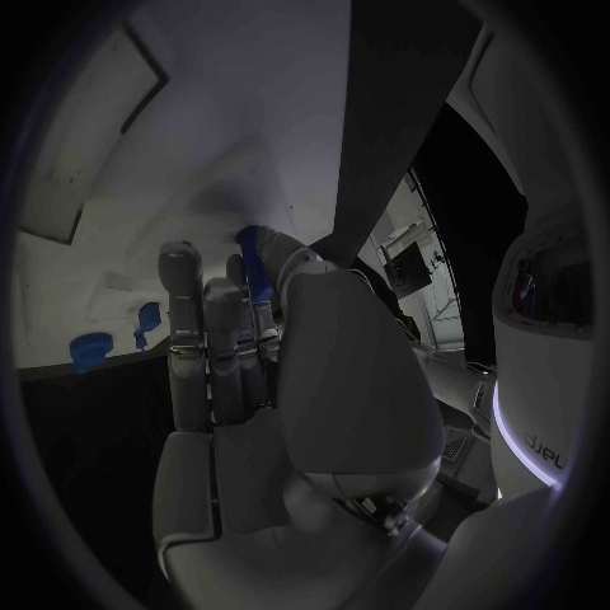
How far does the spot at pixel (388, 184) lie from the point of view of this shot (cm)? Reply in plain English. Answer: Close to 16.5 centimetres.
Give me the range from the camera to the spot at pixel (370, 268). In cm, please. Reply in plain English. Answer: Looks like 136.3 centimetres.
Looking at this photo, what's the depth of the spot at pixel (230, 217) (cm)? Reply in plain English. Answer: Looks like 10.2 centimetres.
